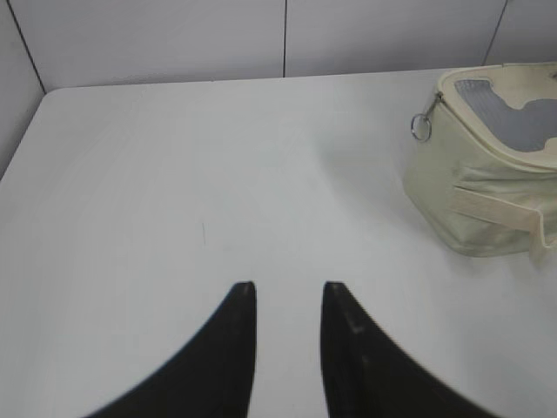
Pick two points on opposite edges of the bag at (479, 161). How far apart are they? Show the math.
Physical size ≈ 18.8 cm
Endpoints: (479, 67), (479, 256)
Apparent size = 256 − 67 = 189 px
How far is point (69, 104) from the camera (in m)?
0.647
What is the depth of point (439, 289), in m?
0.406
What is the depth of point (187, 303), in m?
0.395
